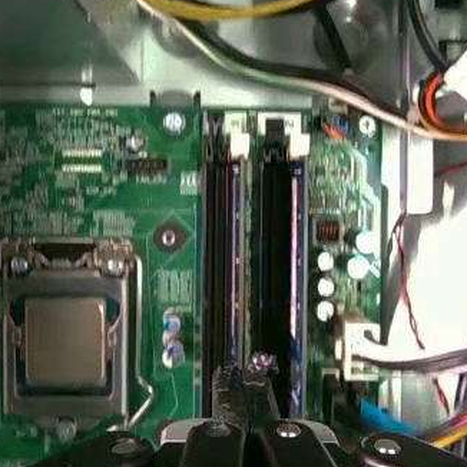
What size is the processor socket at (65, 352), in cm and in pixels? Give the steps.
Physical size ≈ 3.4 cm
Edges: (65, 297), (65, 390)
Size in pixels = 390 − 297 = 93 px
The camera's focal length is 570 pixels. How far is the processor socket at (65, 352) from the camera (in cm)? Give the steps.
Distance from the camera = focal length × physical size ÷ size in pixels = 570 × 3.4 ÷ 93 = 20.8 cm
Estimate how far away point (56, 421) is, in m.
0.213
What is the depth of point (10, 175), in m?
0.214
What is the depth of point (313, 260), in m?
0.207
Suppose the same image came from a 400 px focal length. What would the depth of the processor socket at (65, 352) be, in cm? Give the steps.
Distance from the camera = focal length × physical size ÷ size in pixels = 400 × 3.4 ÷ 93 = 14.6 cm
